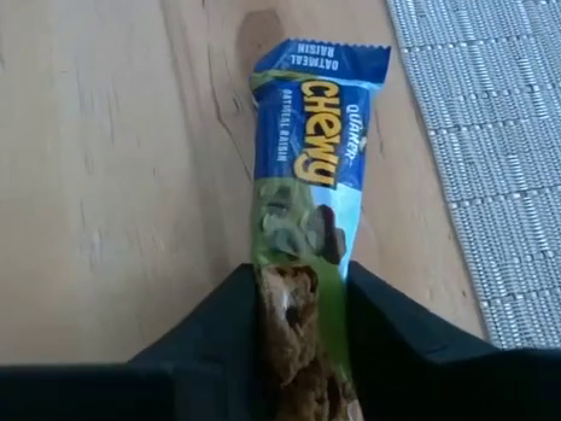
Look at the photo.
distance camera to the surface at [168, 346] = 0.06 m
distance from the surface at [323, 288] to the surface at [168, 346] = 0.04 m
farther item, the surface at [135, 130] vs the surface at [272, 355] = The surface at [135, 130]
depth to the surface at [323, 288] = 0.09 m
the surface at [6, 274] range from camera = 0.10 m
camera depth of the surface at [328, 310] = 0.09 m
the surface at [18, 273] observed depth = 0.10 m
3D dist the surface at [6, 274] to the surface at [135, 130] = 0.05 m
